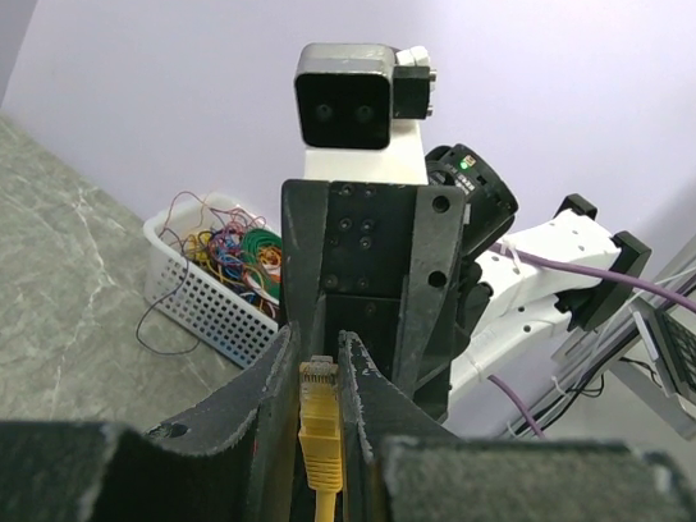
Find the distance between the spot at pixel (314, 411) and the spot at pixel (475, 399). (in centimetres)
74.7 centimetres.
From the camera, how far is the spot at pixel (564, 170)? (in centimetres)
71.5 centimetres.
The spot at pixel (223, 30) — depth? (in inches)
29.1 inches.
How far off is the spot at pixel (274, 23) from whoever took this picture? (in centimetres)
72.5 centimetres.
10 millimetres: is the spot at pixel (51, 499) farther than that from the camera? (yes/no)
Yes.
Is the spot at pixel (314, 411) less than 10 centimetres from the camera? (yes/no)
No.
